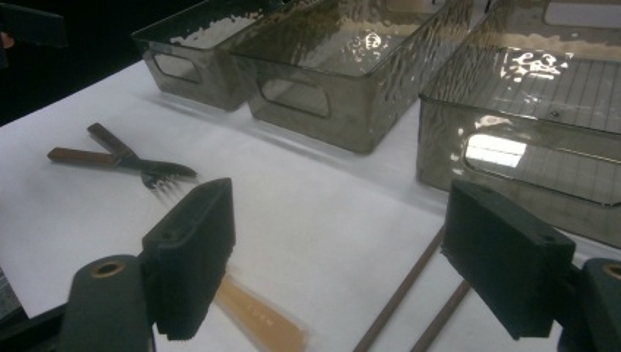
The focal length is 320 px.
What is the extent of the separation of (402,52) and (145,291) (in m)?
0.260

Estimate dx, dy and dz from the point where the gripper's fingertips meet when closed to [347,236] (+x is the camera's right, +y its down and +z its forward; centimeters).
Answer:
(1.8, 3.6, 11.4)

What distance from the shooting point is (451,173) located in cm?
22.4

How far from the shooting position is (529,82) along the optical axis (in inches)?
12.78

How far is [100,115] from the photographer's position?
423mm

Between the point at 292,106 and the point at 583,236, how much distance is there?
0.772ft

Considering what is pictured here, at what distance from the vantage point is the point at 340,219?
0.239 m

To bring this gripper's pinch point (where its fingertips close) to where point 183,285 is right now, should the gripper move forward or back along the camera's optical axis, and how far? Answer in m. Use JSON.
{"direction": "back", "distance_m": 0.045}

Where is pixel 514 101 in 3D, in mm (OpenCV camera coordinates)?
(198, -72, 306)

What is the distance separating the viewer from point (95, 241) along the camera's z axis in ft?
0.855

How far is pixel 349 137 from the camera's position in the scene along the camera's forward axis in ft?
0.906

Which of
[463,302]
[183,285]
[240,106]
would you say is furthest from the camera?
[240,106]

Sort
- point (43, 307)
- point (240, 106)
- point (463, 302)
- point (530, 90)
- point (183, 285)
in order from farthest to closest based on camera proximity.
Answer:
point (240, 106) > point (530, 90) > point (43, 307) > point (463, 302) > point (183, 285)

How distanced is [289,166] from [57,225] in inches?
8.37

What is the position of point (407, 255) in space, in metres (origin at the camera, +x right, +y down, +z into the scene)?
(0.064, 0.052, 0.208)

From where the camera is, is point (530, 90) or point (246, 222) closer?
point (246, 222)

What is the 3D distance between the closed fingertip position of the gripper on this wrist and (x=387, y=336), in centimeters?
10.9

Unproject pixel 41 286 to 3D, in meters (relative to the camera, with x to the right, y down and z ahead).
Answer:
(-0.200, 0.082, 0.236)

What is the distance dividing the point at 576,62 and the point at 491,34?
110 mm

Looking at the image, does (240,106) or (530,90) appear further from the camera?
(240,106)

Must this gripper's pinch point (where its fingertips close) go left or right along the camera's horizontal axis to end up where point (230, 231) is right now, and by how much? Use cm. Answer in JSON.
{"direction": "left", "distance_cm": 3.3}

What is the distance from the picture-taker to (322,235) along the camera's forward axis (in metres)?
0.231

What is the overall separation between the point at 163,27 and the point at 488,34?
39.2cm

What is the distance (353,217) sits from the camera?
23.7 centimetres

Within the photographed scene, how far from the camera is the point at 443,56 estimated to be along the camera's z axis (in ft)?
1.150

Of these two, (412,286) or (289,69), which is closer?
(412,286)

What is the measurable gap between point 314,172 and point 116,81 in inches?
15.79
